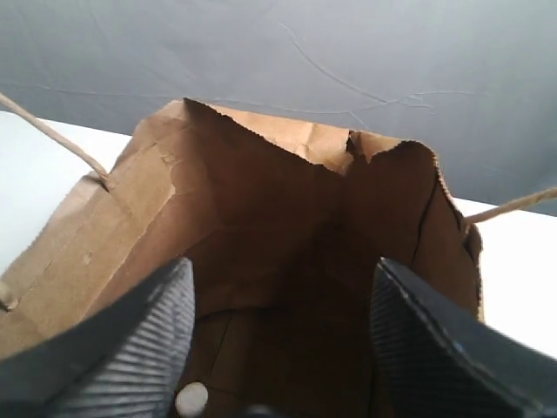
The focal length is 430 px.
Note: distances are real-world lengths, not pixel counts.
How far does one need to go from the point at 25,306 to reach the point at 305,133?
0.169 meters

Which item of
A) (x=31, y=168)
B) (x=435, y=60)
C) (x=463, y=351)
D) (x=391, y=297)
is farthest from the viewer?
(x=435, y=60)

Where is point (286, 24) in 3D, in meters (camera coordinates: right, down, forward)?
(0.014, -0.271, 0.703)

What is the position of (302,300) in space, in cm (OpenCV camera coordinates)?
(2.4, 10.6, 41.9)

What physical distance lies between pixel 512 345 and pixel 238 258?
306 millimetres

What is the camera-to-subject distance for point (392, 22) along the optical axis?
0.667 m

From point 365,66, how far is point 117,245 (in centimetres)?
60.2

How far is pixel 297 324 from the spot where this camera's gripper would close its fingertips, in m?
0.318

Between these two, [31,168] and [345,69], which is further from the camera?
[345,69]

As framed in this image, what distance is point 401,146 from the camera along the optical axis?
0.225m

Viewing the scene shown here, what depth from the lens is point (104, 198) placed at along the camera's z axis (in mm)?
218

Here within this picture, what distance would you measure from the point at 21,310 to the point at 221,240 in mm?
176

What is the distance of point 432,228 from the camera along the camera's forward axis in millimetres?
223

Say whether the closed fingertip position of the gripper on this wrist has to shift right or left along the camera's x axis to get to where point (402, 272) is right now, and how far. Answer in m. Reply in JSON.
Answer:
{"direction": "right", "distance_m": 0.029}

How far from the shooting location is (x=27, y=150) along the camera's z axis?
577 millimetres

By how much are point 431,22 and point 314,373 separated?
1.753 feet

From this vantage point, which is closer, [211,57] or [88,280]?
[88,280]

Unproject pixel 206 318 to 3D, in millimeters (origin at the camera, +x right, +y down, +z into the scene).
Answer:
(-70, 125, 421)

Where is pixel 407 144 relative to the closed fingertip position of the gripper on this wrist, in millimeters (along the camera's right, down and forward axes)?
(65, -58, 102)

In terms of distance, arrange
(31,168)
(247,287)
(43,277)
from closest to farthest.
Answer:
(43,277) → (247,287) → (31,168)

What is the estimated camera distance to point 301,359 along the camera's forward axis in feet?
1.325

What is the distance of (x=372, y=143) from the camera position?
249 mm

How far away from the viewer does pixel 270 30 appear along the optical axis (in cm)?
71.6

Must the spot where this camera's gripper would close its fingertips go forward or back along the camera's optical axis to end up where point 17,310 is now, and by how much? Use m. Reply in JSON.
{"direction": "forward", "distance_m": 0.060}

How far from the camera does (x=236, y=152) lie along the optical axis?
0.272 m

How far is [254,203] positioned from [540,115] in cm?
63.8

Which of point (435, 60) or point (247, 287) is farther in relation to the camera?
point (435, 60)
